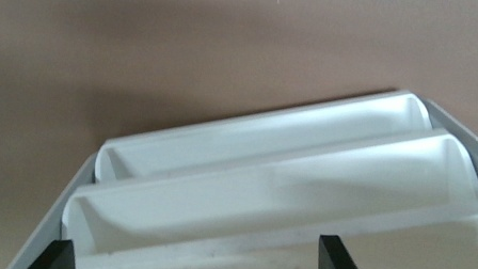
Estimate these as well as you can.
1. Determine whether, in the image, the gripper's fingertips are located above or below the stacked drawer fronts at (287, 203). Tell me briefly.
In the image, the gripper's fingertips are below the stacked drawer fronts at (287, 203).
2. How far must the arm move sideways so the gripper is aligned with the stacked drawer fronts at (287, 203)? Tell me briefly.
Approximately 4.9 cm to the right.
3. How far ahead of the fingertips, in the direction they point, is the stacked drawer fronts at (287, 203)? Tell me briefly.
Still 9.4 cm.
